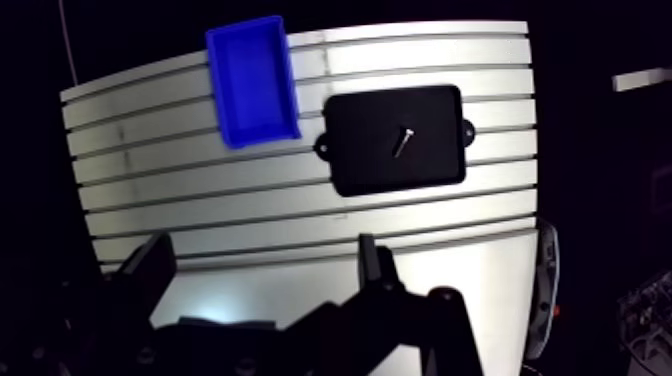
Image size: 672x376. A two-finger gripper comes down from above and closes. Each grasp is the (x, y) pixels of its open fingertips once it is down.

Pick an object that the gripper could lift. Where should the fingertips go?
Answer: [[401, 176], [403, 197]]

